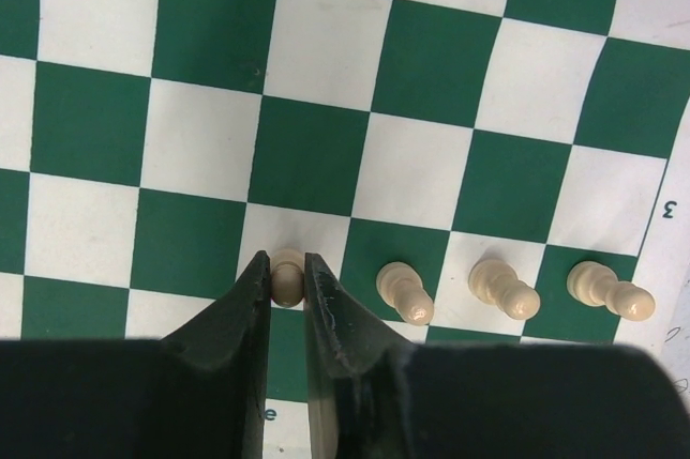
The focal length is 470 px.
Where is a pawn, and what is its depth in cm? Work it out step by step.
Position in the image: (503, 292)
Edges: (473, 268), (537, 311)
Span in the image = √((537 - 473)² + (311 - 268)²) = 77 px
Real span ≈ 2.7 cm
Distance from the camera = focal length × real span / span in the image = 470 × 2.7 / 77 = 16.5 cm
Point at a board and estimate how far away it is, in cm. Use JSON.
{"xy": [131, 113], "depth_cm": 15.4}
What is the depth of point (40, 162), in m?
0.156
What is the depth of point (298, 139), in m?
0.158
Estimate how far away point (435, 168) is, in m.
0.163
